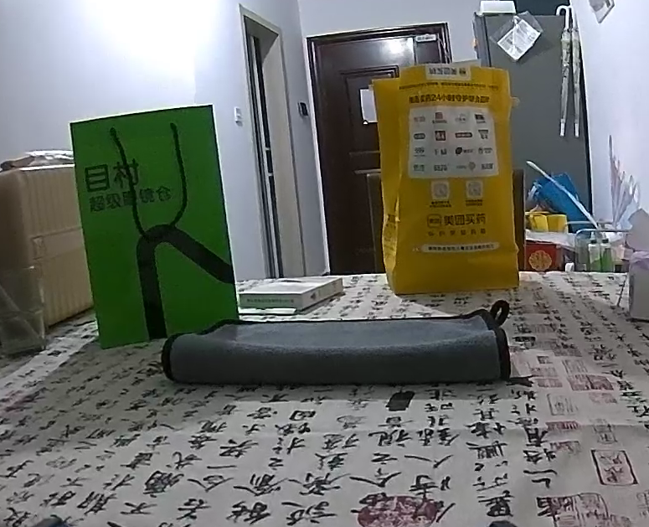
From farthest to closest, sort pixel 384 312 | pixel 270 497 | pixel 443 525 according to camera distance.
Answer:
pixel 384 312 > pixel 270 497 > pixel 443 525

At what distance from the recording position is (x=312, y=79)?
5.186 m

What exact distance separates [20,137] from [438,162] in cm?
326.8

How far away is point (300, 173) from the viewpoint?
489.0 cm

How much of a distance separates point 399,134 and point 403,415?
0.490m

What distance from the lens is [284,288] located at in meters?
0.840

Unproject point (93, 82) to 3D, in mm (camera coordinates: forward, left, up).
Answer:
(3234, 1261, 1058)

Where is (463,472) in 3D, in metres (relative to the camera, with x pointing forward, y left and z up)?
(0.332, -0.080, -0.116)

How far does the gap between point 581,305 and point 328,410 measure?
42.2 centimetres

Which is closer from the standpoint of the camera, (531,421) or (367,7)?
(531,421)

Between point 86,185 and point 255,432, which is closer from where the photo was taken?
point 255,432

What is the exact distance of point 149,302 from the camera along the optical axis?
711 millimetres

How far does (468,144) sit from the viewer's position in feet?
2.605

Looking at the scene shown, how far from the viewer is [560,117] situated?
10.484 ft

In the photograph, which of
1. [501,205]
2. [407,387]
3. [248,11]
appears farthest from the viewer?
[248,11]

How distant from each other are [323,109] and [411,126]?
4517mm

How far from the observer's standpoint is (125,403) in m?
0.492

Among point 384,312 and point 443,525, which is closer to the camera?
point 443,525

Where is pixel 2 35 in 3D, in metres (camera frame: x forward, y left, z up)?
(3.334, 1.942, 1.510)

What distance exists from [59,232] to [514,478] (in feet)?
2.404

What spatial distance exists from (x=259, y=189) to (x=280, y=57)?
133.1 cm

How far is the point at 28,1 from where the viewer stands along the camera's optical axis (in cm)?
328.1

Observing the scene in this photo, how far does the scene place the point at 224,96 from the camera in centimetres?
356.7
